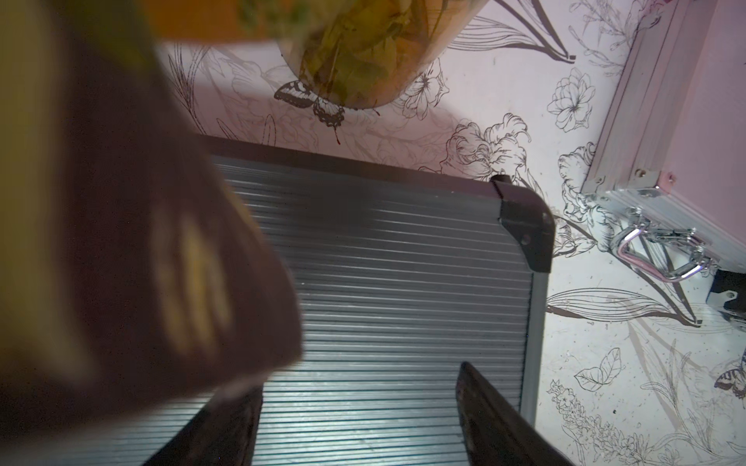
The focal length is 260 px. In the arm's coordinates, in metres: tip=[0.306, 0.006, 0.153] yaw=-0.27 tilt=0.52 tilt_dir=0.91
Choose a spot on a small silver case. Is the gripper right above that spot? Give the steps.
Small silver case: at (666, 121)
Where the gripper would land: (342, 326)
Gap right in the picture ~ 0.304 m
Gap up in the picture ~ 0.141 m
Picture right, in the arm's axes = (cos(yaw), sin(yaw)) = (cos(-0.27), sin(-0.27)) = (0.964, -0.267)
Picture up, in the arm's axes = (-sin(yaw), cos(yaw)) = (0.267, 0.964)
Move = gap right * picture right + gap up * picture up = 0.304 * (0.964, -0.267) + 0.141 * (0.267, 0.964) = (0.331, 0.055) m
Target = tip + move = (0.306, 0.006) + (0.331, 0.055) = (0.637, 0.061) m
Length of the move = sqrt(0.331**2 + 0.055**2) = 0.336 m
Lined up (within 0.02 m)? 0.336 >= 0.02, so no
